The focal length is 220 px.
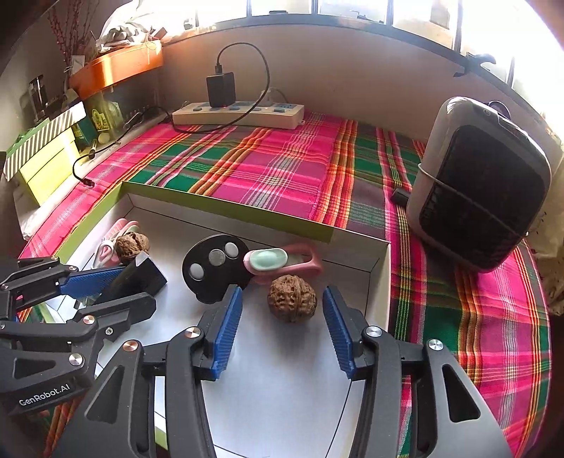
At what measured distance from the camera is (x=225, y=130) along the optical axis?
0.325m

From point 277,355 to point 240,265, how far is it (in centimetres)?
6.0

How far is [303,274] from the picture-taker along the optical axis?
132mm

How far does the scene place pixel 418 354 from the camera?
6.4cm

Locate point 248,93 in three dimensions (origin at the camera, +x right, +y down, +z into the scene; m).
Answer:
(-0.069, -0.313, 0.396)

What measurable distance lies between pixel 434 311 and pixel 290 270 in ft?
0.382

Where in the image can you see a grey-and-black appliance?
(483, 190)

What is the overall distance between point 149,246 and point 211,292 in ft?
0.275

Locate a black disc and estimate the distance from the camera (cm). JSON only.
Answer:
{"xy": [215, 267], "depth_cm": 12.8}

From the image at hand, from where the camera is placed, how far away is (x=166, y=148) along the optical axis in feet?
0.947

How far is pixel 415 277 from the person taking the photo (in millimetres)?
147

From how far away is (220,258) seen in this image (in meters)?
0.128

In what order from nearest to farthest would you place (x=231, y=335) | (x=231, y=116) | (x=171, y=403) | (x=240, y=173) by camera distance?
(x=171, y=403), (x=231, y=335), (x=240, y=173), (x=231, y=116)

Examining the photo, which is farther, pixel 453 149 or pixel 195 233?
pixel 195 233

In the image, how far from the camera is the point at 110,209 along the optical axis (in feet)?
0.541

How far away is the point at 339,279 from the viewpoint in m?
0.146

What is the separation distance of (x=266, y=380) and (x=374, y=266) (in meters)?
0.102

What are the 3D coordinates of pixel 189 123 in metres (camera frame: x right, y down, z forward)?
(-0.178, -0.222, 0.357)

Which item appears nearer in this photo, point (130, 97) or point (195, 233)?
point (195, 233)
